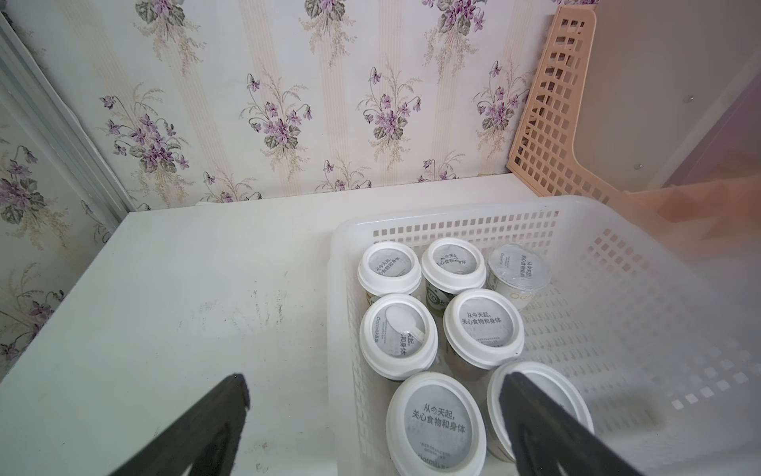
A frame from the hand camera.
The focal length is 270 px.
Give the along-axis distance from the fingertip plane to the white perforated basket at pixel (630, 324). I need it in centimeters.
16.2 cm.
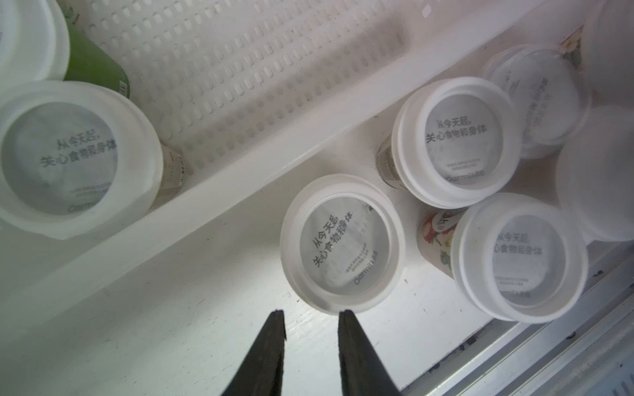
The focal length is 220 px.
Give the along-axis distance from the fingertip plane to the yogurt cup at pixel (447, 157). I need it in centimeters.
6.5 cm.
